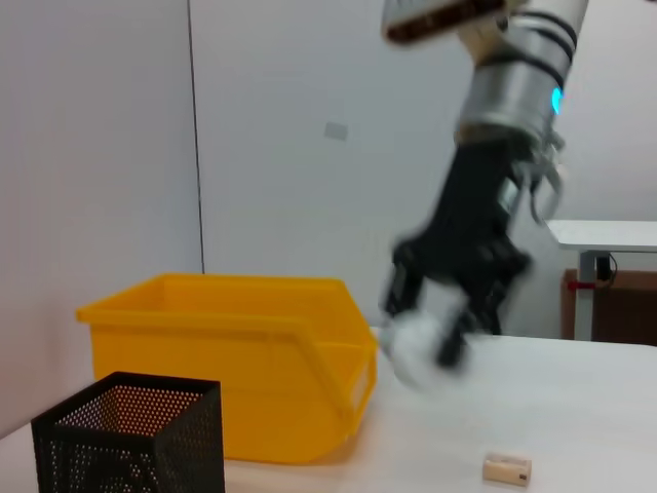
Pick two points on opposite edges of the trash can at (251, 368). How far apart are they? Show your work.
Real size ~ 23.9 cm
Edges: (93, 366), (377, 371)
Size in pixels = sqrt((377 - 93)**2 + (371 - 366)**2) = 284 px
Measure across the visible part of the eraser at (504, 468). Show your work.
Real size ~ 3.3 cm
Edges: (483, 465), (530, 473)
Size in pixels = sqrt((530 - 483)**2 + (473 - 465)**2) = 48 px
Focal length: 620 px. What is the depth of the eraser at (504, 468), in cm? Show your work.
Distance from the camera = focal length * real size / size in pixels = 620 * 3.3 / 48 = 42.6 cm
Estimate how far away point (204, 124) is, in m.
0.878
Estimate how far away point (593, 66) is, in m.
2.397
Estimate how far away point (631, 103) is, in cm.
239.2
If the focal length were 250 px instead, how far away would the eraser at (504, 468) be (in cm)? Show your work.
Distance from the camera = focal length * real size / size in pixels = 250 * 3.3 / 48 = 17.2 cm
